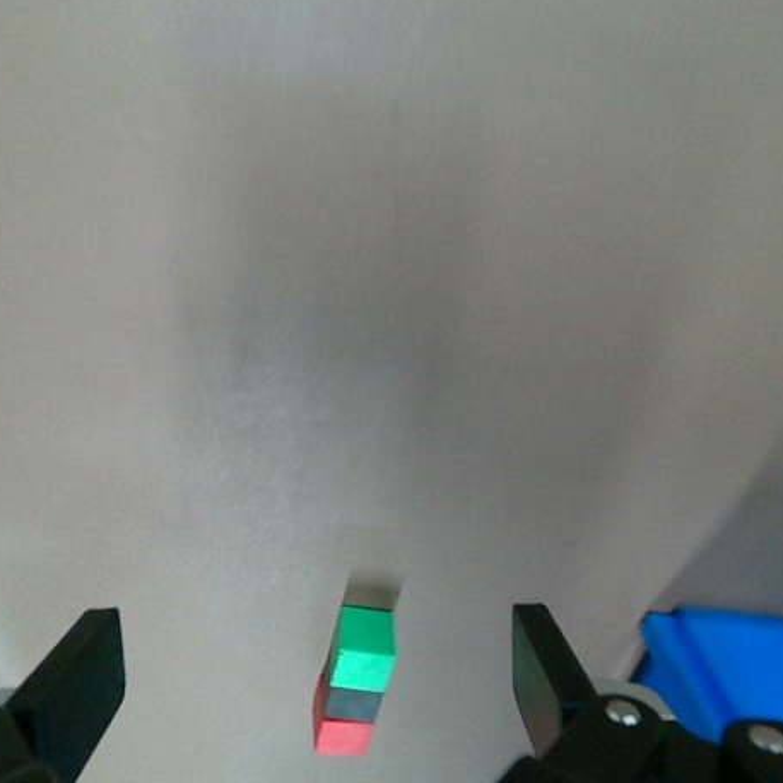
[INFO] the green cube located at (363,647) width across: 3.9 cm.
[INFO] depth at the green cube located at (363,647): 42.0 cm.
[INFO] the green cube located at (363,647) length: 5.6 cm.
